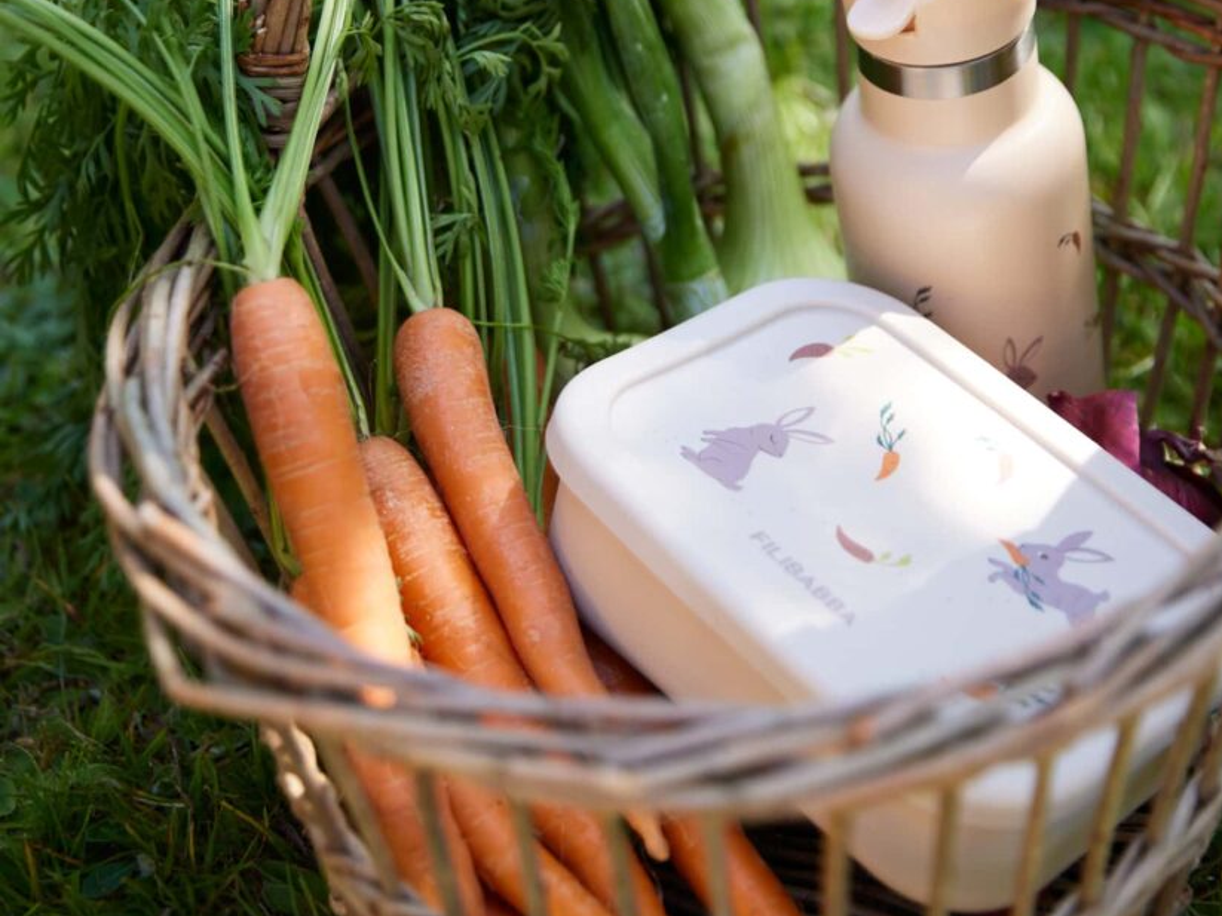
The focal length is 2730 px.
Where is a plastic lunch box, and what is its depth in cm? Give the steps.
Pixel: (854, 538)
Edge pixels: (584, 371), (1161, 747)
Apparent span = √((1161 - 584)² + (747 - 371)²) = 689 px
Physical span ≈ 17.9 cm
Distance = focal length × physical span / apparent span = 2730 × 17.9 / 689 = 70.9 cm
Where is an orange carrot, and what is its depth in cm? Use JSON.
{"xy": [492, 667], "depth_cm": 73.2}
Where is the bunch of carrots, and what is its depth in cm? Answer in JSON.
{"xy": [484, 640], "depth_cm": 73.6}
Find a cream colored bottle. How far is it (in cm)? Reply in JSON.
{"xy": [961, 120], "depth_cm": 75.7}
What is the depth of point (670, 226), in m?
0.85
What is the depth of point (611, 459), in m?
0.72
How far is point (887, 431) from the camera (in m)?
0.73
